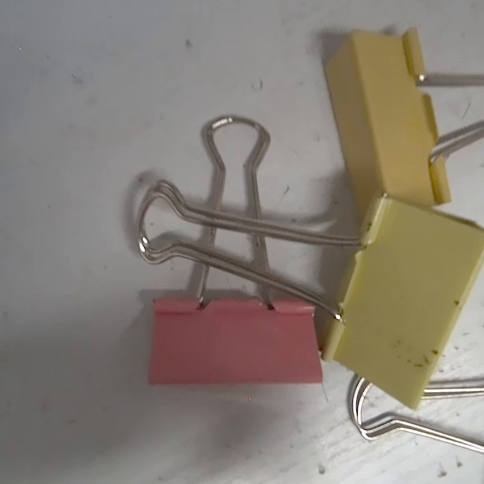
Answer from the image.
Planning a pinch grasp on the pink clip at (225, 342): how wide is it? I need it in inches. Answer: 1.0
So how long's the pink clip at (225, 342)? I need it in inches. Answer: 2.0
